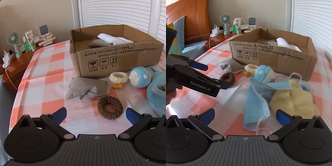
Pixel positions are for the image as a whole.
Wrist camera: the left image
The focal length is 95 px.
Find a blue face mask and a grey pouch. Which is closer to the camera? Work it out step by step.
Blue face mask: at (163, 97), depth ≈ 14.6 cm
Grey pouch: at (86, 89), depth ≈ 17.4 cm
Comparison: 14.6 < 17.4
Answer: blue face mask
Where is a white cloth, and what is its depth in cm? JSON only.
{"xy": [114, 39], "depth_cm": 29.0}
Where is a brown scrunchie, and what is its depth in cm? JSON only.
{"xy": [110, 108], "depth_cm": 16.7}
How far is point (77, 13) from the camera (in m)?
0.75
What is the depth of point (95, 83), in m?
0.19
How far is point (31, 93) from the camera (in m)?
0.20
